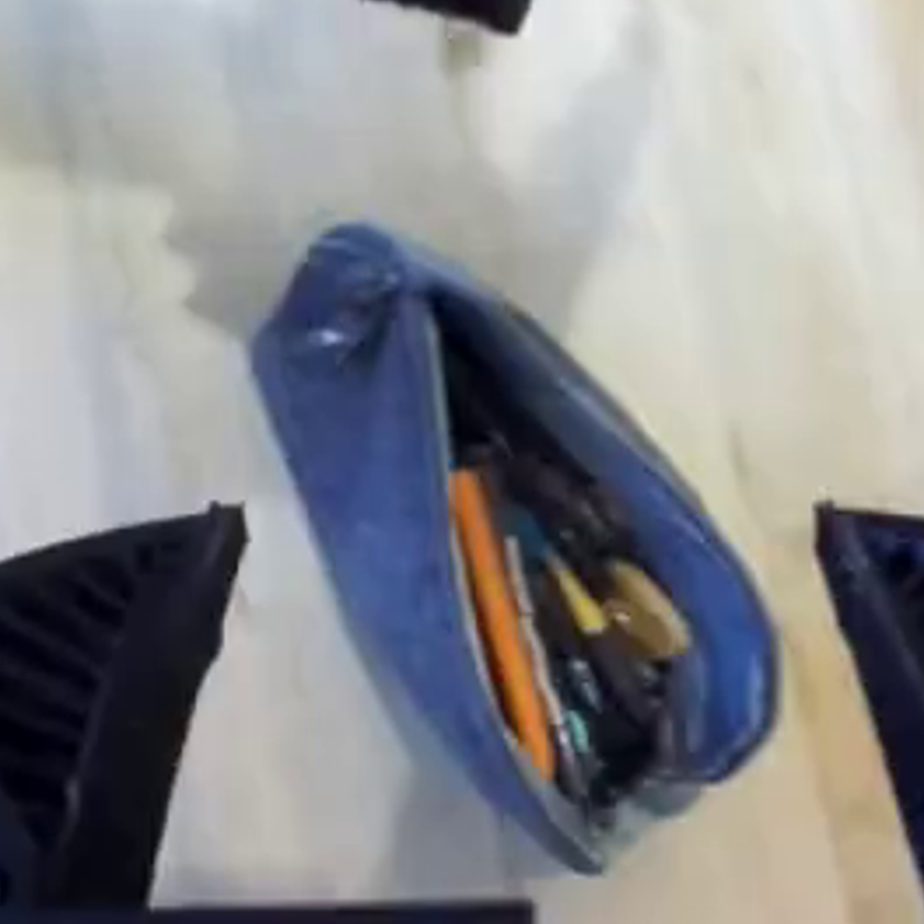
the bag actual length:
9 in
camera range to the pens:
18 in
